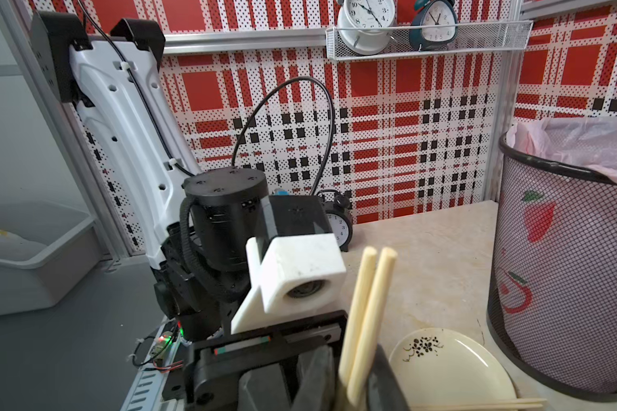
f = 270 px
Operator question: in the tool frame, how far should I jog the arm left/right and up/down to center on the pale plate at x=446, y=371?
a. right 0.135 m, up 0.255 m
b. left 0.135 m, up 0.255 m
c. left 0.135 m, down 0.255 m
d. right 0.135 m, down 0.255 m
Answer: d. right 0.135 m, down 0.255 m
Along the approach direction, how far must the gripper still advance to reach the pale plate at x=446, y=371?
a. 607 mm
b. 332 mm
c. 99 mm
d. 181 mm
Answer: d. 181 mm
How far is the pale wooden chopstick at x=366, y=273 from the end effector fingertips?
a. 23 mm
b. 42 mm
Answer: b. 42 mm
